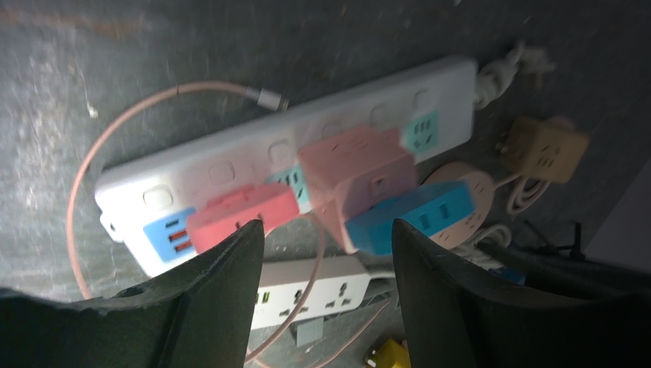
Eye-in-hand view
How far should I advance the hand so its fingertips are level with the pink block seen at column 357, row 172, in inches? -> About 2.1 inches.
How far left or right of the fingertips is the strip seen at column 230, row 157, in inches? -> Left 2.5 inches.
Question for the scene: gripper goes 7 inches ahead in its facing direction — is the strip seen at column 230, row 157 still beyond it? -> No.
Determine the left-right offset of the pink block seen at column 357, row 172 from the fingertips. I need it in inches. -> Right 0.7 inches.
